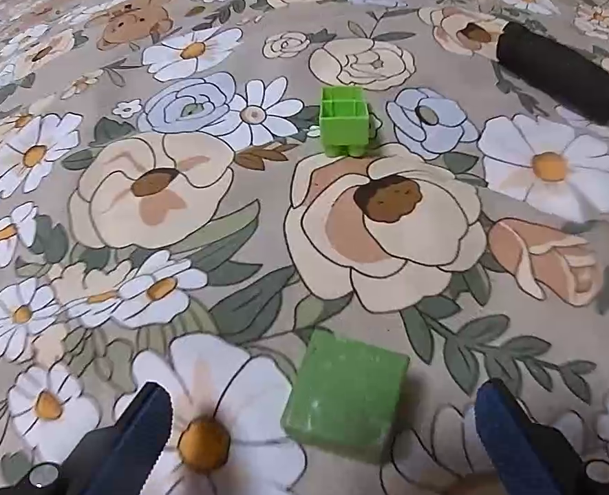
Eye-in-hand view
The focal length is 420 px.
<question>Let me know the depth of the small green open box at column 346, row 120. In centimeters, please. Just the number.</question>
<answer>17.9</answer>
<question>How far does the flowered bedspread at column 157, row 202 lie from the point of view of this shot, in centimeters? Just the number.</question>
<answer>18.7</answer>
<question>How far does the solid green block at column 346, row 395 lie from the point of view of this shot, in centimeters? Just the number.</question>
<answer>10.7</answer>
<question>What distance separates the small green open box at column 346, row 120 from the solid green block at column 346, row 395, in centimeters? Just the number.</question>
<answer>12.0</answer>
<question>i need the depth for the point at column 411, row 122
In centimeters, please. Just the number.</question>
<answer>20.5</answer>
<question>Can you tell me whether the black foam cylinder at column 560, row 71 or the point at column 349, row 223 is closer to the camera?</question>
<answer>point at column 349, row 223</answer>
